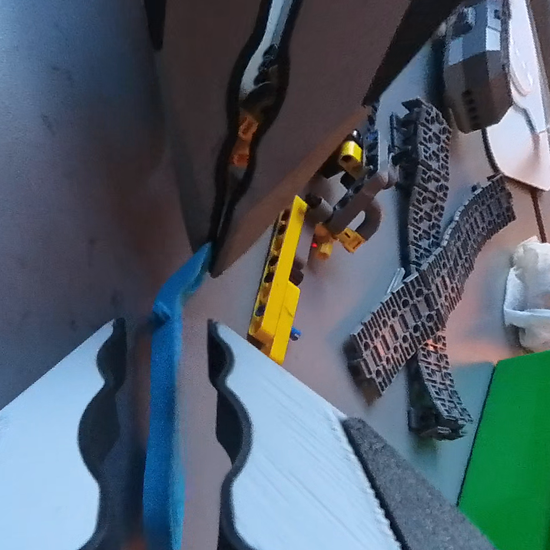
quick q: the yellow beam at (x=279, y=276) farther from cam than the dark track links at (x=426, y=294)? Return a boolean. false
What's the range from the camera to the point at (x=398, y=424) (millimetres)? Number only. 272
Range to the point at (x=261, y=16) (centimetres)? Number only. 13.7
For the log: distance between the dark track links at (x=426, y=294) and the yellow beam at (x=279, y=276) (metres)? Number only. 0.121
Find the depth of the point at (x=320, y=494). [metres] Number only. 0.077
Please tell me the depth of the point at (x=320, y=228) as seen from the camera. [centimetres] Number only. 23.9
